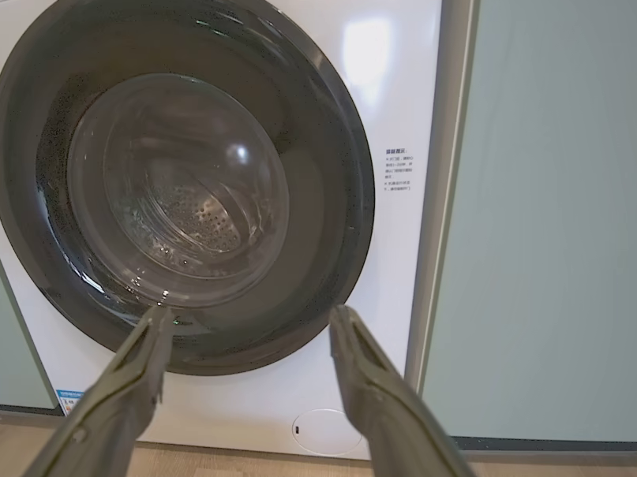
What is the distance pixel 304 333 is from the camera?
503 mm

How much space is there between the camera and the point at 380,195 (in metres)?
0.471

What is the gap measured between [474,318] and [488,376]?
0.104 meters

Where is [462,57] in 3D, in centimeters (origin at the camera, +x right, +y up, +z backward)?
(14.6, 18.6, -43.5)

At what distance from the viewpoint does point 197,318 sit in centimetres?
52.5

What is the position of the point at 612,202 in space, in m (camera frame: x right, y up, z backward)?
(0.331, 0.041, -0.500)

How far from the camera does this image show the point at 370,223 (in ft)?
1.467

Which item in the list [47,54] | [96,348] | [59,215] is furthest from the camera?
[96,348]

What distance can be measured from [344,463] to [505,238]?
45.1 centimetres

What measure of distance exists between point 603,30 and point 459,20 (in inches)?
5.57

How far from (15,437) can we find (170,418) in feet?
1.250

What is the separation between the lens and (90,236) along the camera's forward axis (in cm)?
49.8

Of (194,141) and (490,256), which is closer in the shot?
(194,141)

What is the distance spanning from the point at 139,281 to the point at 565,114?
55.4 centimetres

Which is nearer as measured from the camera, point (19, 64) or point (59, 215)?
point (19, 64)

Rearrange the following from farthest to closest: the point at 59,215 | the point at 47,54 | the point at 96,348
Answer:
the point at 96,348
the point at 59,215
the point at 47,54

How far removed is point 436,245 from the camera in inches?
20.24

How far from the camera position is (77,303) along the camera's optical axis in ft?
1.662

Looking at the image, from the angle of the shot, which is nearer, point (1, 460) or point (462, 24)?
point (462, 24)

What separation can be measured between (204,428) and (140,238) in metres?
0.352

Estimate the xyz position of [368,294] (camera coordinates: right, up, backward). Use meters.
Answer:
(0.062, -0.073, -0.524)

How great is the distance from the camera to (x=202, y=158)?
0.471 metres

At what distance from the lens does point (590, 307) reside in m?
0.553
